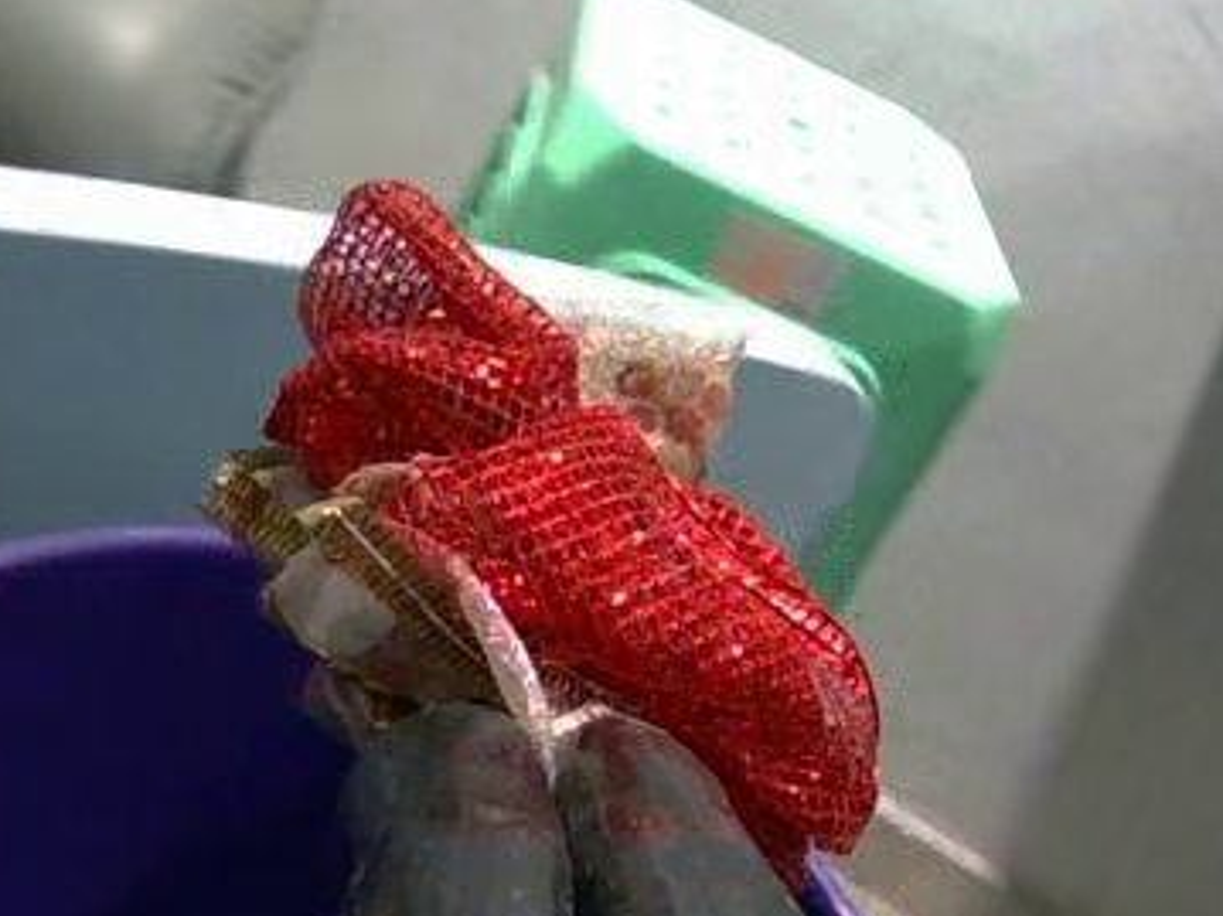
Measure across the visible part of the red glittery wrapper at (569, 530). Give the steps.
Physical size ≈ 6.9 cm
Edges: (308, 276), (864, 818)
Size in the image = √((864 − 308)² + (818 − 276)²) = 776 px
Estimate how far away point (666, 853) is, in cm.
7.5
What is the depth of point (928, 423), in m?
0.72
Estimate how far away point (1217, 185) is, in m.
0.88
